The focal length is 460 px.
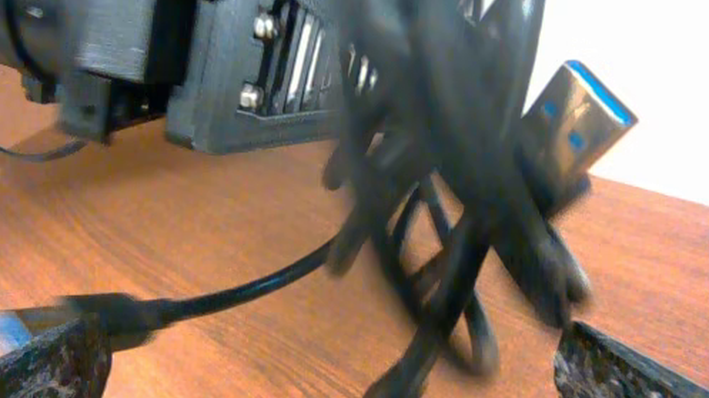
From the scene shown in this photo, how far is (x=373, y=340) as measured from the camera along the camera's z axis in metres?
0.449

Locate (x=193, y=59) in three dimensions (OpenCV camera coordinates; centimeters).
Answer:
(-4.4, -3.8, 12.2)

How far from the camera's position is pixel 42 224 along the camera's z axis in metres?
0.643

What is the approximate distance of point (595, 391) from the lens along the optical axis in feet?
0.278

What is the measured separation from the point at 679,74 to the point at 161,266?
600 mm

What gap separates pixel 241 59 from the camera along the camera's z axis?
0.404 feet

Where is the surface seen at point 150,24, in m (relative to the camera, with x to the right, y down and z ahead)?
(-0.048, -0.041, 0.104)

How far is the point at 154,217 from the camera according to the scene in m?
0.625

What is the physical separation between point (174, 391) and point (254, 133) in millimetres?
384

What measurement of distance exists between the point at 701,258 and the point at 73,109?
1.835 feet

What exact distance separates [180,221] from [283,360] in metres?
0.266

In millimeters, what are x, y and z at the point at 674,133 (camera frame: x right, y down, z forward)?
(341, -71, 501)

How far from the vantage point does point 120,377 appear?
449mm

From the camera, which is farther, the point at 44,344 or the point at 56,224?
the point at 56,224

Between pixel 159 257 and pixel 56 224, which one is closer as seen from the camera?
pixel 159 257

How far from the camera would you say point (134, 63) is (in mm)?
106

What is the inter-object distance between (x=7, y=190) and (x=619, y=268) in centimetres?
86.1

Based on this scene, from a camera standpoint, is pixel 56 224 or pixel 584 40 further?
pixel 56 224

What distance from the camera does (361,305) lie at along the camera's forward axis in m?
0.480

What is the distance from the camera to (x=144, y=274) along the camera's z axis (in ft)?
1.798

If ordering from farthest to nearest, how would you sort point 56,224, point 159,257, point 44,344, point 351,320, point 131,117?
point 56,224
point 159,257
point 351,320
point 131,117
point 44,344

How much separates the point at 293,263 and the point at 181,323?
134 mm

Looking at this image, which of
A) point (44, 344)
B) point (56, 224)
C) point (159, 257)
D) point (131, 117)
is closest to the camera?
point (44, 344)
